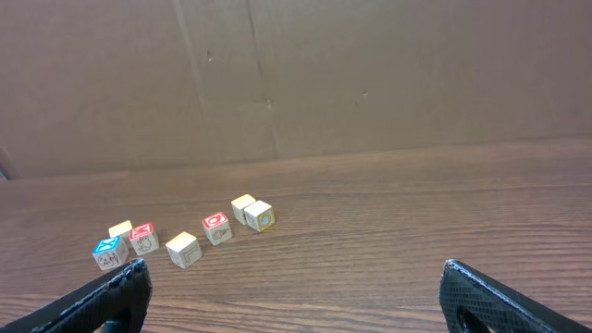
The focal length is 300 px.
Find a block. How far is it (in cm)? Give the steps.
Position in the image: (183, 248)
Opposite edges: (171, 259), (197, 240)
Apparent span = √((197 − 171)² + (259 − 240)²) = 32 px
Physical span ≈ 4.2 cm
Distance = focal length × physical span / apparent span = 300 × 4.2 / 32 = 39.4 cm
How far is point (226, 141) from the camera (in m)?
0.665
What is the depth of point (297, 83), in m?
0.582
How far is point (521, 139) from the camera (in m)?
0.543
